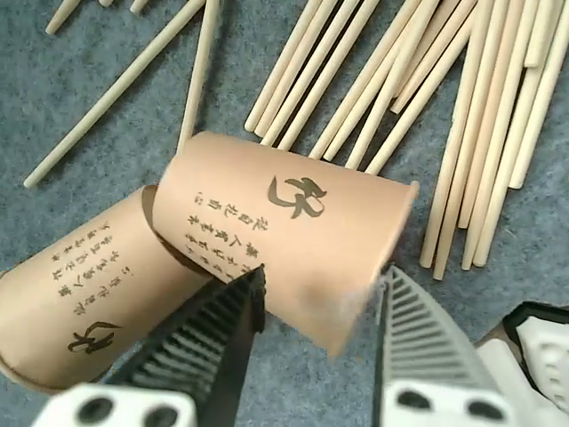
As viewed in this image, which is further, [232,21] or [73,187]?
[73,187]

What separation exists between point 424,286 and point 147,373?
149mm

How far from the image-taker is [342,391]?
0.731ft

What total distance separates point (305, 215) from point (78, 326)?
0.346 ft

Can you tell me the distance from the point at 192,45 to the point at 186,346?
149mm

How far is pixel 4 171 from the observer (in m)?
0.24

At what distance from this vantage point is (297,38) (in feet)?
0.58

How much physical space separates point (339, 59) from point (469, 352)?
5.23 inches

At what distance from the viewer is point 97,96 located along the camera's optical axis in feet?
0.69

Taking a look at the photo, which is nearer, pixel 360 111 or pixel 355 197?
pixel 355 197

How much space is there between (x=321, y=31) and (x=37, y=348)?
179 millimetres

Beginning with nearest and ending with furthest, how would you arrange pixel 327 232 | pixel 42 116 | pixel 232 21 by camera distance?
pixel 327 232
pixel 232 21
pixel 42 116

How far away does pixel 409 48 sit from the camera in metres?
0.17

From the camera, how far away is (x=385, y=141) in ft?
0.59

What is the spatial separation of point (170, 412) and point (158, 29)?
0.577 feet

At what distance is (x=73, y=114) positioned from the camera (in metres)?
0.21

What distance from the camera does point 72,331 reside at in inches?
6.43

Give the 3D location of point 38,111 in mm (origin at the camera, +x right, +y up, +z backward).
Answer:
(-134, 55, -220)

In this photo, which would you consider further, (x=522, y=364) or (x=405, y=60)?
(x=522, y=364)

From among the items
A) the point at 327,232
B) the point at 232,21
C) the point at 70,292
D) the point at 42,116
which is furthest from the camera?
the point at 42,116

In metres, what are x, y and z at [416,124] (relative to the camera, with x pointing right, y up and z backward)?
(0.058, 0.039, -0.178)

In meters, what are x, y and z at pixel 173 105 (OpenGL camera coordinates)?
(-0.055, 0.054, -0.201)

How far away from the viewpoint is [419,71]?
170mm
